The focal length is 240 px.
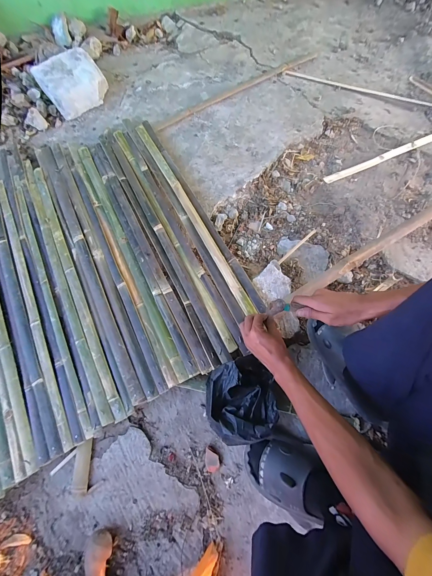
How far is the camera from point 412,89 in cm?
98.7

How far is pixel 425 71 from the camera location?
39.63 inches

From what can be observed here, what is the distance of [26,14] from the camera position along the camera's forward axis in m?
1.078

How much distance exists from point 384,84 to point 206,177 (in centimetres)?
90.4

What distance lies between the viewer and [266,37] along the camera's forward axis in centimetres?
109.0

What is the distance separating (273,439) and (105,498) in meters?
0.427

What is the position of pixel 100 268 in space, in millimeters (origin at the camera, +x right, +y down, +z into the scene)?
(-341, -59, 712)

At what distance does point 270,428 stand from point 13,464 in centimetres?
61.2

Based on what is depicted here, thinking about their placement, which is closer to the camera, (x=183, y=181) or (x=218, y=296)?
(x=218, y=296)

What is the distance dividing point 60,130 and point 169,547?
1.408m

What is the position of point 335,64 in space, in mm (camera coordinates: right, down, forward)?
(520, -970, 1044)

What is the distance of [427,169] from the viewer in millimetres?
884

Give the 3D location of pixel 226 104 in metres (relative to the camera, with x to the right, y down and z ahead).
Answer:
(0.040, -0.736, 0.966)

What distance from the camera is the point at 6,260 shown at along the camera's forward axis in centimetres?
73.6

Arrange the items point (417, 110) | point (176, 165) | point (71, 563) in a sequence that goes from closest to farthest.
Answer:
1. point (71, 563)
2. point (176, 165)
3. point (417, 110)

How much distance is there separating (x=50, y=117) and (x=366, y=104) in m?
1.303

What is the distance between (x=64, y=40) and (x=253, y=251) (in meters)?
1.320

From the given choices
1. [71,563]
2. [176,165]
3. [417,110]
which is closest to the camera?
[71,563]

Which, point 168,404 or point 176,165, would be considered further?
point 176,165

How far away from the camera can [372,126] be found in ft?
3.113

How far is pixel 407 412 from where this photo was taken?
42.2 centimetres

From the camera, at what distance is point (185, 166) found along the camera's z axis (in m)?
0.873

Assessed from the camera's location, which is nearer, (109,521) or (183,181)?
(109,521)
